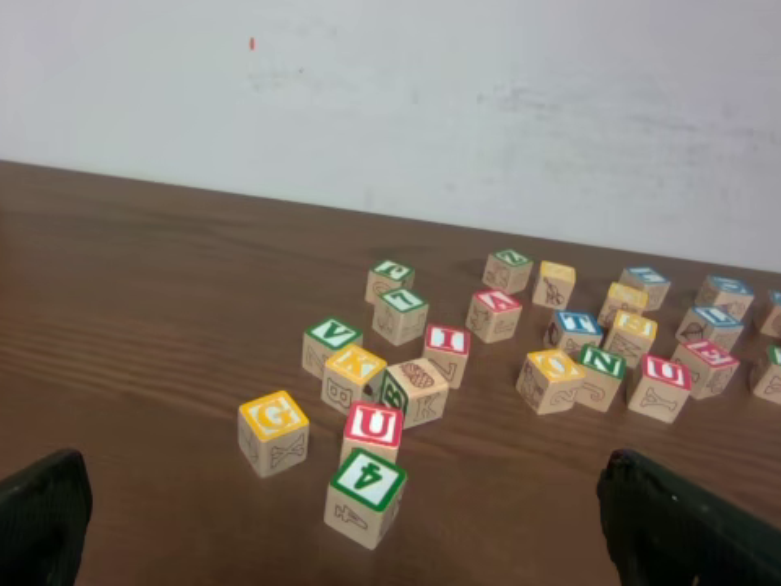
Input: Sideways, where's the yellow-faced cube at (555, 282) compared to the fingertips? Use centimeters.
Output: Right: 18.8 cm.
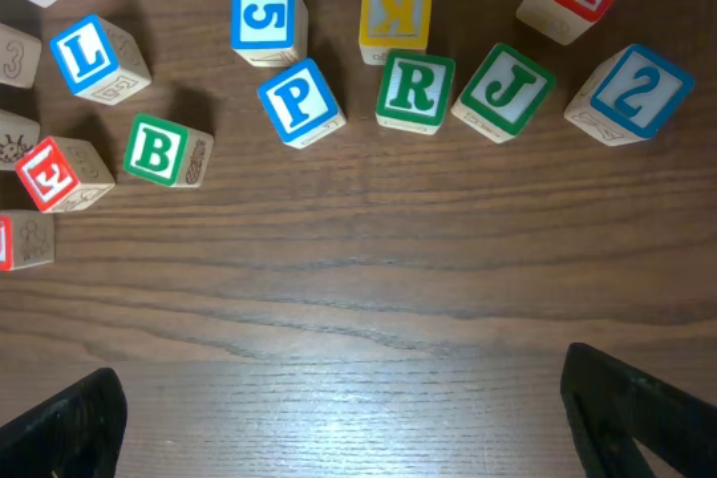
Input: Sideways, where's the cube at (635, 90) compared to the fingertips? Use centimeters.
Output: Right: 12.5 cm.
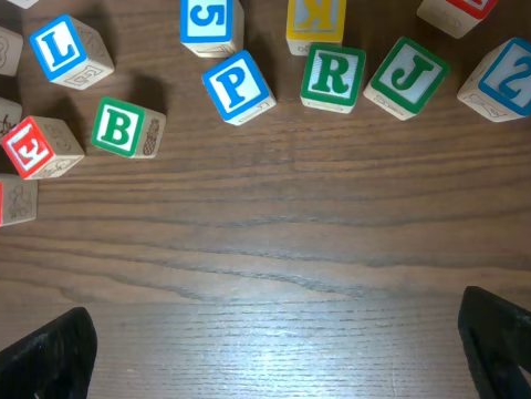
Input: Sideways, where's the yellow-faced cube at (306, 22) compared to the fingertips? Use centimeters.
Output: Right: 2.1 cm.
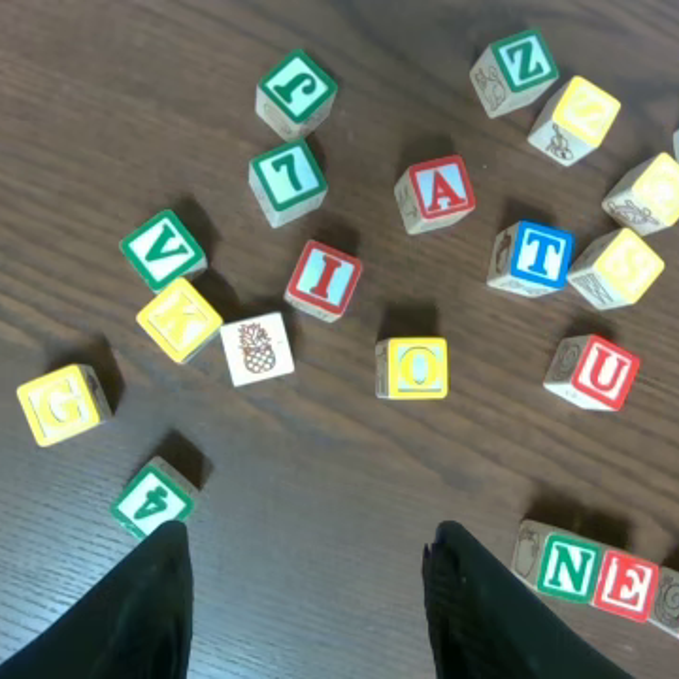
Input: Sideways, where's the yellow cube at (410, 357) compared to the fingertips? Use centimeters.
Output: Right: 5.2 cm.
